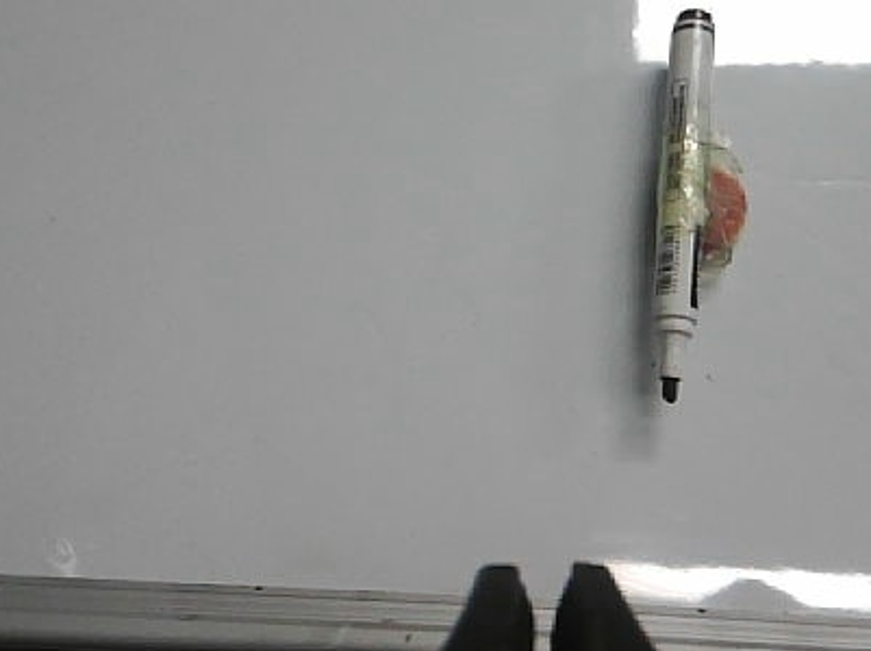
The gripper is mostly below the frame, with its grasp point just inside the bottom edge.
How far does the arm still need to advance before the fingertips are even with the marker near column 683, row 209? Answer: The marker near column 683, row 209 is 23.8 centimeters ahead.
How far across, left or right, is the marker near column 683, row 209 from the jaws? Answer: 4.8 centimeters right, roughly.
